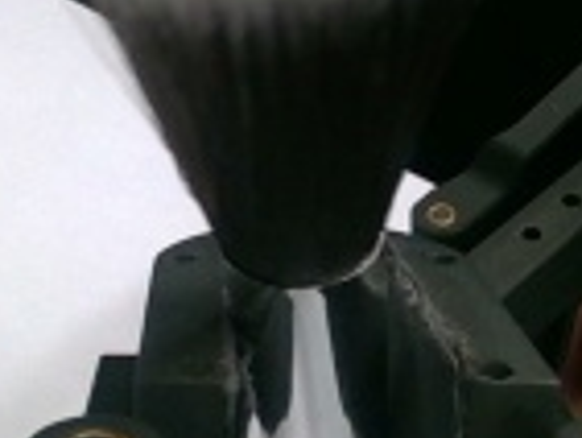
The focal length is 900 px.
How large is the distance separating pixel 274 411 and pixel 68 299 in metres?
0.228

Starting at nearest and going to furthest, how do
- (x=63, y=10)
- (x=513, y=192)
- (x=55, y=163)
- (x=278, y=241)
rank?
(x=278, y=241) < (x=513, y=192) < (x=55, y=163) < (x=63, y=10)

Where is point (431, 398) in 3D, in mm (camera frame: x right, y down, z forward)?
(13, 16, 82)

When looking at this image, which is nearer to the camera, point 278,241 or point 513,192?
point 278,241

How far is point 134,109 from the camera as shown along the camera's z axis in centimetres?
43.9

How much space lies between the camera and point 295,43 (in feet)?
0.233

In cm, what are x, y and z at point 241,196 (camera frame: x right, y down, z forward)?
(-0.5, -0.2, 7.9)

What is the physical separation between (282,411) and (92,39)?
432 mm

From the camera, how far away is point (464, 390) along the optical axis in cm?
7.6

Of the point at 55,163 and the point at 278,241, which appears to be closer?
the point at 278,241

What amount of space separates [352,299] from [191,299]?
0.054 feet

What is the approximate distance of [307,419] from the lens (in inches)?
3.51

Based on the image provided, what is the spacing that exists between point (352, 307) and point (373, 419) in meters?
0.014

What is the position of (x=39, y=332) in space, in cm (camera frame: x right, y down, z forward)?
(-8.2, 3.7, 28.5)

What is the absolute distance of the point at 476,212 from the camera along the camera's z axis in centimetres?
15.7

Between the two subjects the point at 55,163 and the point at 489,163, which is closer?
the point at 489,163

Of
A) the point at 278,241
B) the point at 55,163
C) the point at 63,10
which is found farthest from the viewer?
the point at 63,10

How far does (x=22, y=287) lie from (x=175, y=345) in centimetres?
23.5

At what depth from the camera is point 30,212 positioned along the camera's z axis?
0.337m

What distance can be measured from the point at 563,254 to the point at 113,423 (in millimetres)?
105

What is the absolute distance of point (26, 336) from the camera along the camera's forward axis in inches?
11.10

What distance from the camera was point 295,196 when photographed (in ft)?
0.258

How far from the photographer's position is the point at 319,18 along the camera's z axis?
7.0 cm
